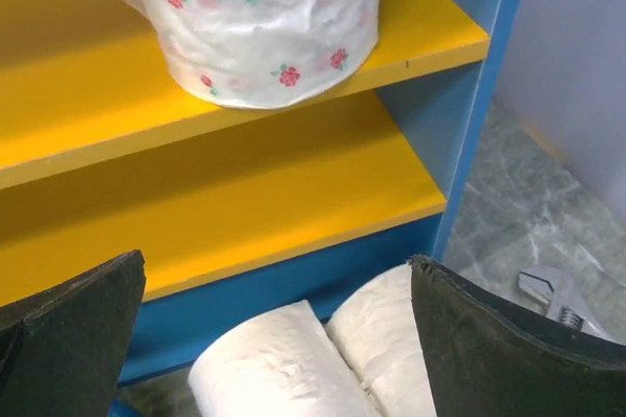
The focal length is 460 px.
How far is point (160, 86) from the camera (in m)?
0.230
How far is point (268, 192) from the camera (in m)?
0.355
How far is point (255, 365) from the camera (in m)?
0.307
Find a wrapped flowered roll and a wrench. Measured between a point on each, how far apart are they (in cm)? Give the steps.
Wrapped flowered roll: at (253, 21), depth: about 17.9 cm
Wrench: at (557, 299), depth: about 41.1 cm
Difference in the image plane: about 30.1 cm
Depth difference = 41.1 - 17.9 = 23.2 cm
Total distance = sqrt(difference in the image plane^2 + depth difference^2) = sqrt(30.1^2 + 23.2^2) = 38.0 cm
